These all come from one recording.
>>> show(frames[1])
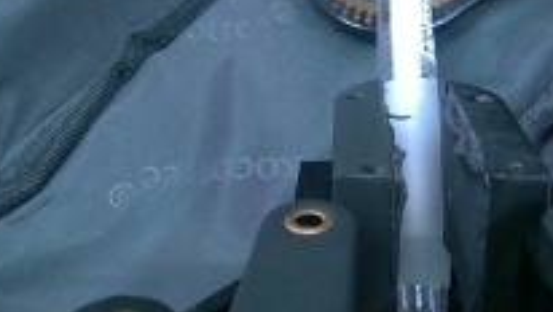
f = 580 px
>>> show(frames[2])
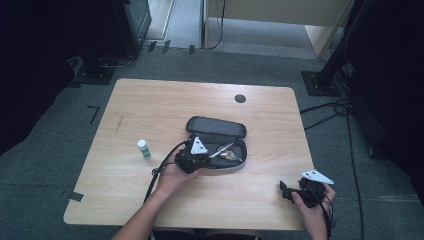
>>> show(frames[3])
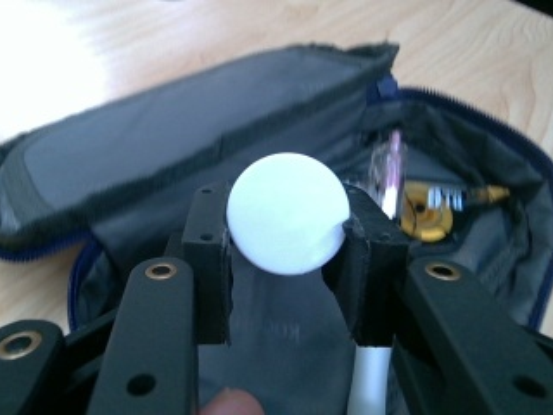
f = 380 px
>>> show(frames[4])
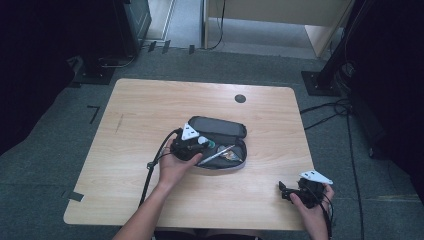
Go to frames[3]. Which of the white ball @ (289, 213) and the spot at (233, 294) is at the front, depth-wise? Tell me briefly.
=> The white ball @ (289, 213), it seems.
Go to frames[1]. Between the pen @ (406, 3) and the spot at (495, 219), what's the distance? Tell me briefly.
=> My estimate is 0.05m.
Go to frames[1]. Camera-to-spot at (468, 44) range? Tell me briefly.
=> Somewhere near 0.14m.
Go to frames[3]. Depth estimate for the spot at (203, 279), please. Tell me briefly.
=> It's 0.08m away.
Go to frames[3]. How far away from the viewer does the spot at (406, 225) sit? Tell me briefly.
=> It's 0.18m away.
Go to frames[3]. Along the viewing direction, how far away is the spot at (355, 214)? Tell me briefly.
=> About 0.09m from the camera.
